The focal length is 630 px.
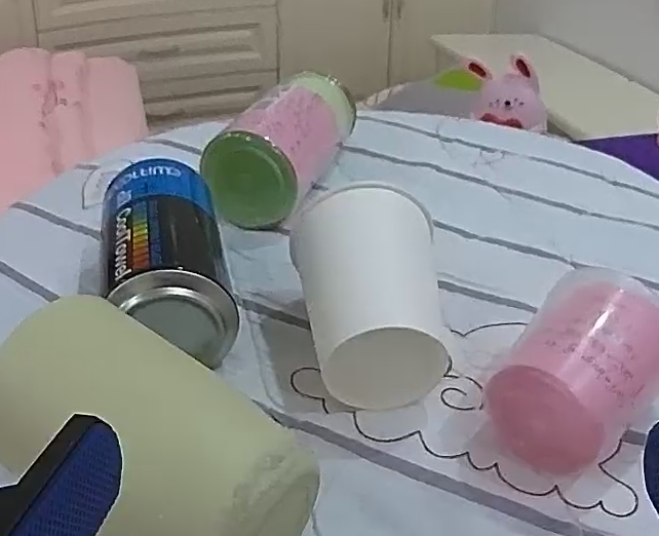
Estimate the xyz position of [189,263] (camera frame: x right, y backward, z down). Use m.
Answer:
(-0.060, -0.265, -0.002)

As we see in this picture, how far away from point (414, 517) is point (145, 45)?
6.299 feet

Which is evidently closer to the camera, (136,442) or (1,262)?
(136,442)

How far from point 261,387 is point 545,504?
13.2 cm

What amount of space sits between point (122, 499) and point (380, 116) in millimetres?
436

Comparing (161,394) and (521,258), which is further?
(521,258)

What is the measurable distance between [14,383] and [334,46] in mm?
2002

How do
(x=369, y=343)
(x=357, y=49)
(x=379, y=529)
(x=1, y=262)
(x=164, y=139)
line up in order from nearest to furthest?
1. (x=379, y=529)
2. (x=369, y=343)
3. (x=1, y=262)
4. (x=164, y=139)
5. (x=357, y=49)

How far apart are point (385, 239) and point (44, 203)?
272mm

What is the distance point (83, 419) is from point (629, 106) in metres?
1.449

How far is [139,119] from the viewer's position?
1.219 meters

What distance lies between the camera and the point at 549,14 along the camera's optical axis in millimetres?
1763

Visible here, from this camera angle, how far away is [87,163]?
1.538ft

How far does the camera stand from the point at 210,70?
196.1 centimetres

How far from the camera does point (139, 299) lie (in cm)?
25.4

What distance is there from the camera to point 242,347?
30.3cm

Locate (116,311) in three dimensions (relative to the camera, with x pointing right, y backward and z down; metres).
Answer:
(-0.077, -0.219, 0.016)

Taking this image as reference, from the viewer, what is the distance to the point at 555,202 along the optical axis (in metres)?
0.419

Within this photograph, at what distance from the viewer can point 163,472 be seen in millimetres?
170

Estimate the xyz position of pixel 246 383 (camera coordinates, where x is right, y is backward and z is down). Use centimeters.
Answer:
(-3.8, -28.2, 5.2)

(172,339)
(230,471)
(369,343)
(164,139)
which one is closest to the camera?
(230,471)

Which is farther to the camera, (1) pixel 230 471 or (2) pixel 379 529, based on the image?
(2) pixel 379 529

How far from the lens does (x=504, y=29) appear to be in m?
2.034
